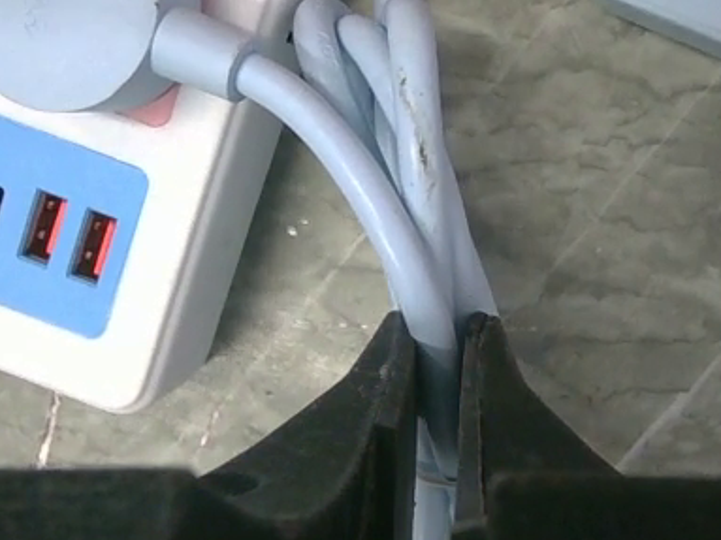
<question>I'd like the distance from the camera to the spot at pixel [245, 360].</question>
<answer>Roughly 190 millimetres.</answer>
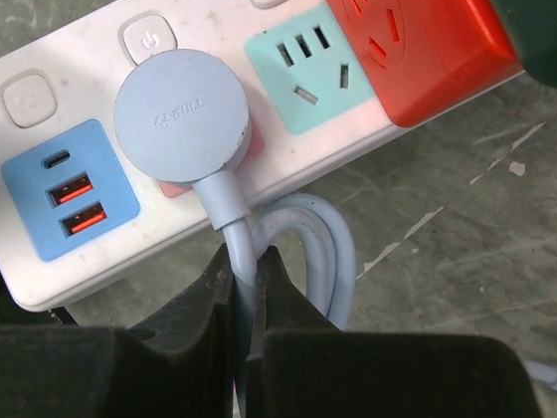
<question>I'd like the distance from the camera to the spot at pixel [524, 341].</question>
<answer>Roughly 213 millimetres.</answer>
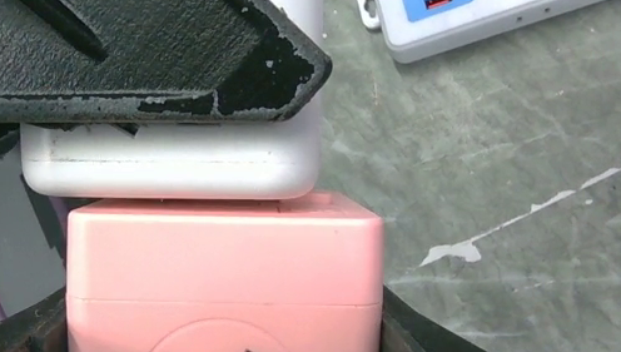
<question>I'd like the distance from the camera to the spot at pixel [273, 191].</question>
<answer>Roughly 95 millimetres.</answer>
